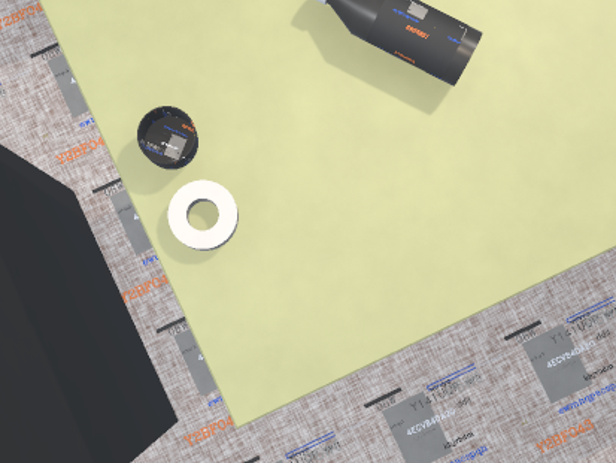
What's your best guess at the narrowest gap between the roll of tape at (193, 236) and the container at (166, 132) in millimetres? 20
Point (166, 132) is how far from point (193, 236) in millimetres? 111
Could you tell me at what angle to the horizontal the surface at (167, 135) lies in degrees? 0
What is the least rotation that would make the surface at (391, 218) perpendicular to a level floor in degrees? 90
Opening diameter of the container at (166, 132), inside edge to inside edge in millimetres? 54
